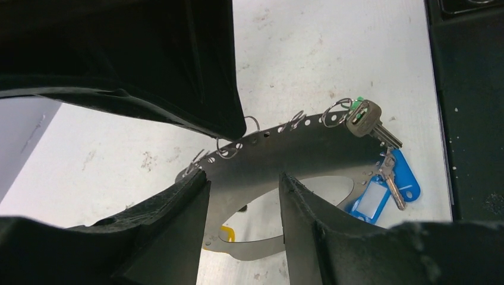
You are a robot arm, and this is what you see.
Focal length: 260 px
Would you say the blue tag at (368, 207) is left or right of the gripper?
Right
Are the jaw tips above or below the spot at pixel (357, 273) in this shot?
Above
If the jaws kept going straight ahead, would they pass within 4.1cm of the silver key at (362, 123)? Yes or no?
No
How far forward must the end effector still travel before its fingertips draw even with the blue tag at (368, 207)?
18mm
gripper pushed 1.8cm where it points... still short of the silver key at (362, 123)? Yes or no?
Yes
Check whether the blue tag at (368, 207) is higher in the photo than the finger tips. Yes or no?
No
